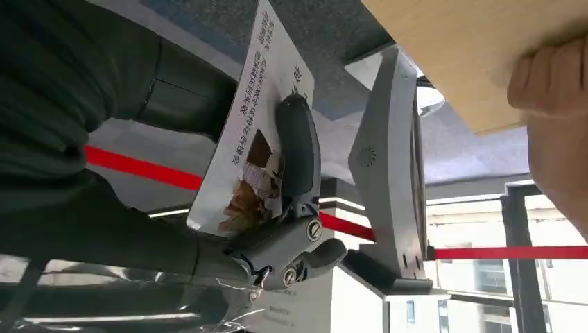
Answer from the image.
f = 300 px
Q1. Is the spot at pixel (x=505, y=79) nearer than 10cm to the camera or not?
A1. No.

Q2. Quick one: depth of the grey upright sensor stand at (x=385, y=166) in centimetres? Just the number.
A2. 114.7

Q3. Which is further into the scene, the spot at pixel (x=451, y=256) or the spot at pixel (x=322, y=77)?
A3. spot at pixel (x=322, y=77)

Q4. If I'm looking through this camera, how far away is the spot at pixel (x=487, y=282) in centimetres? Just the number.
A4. 266.5

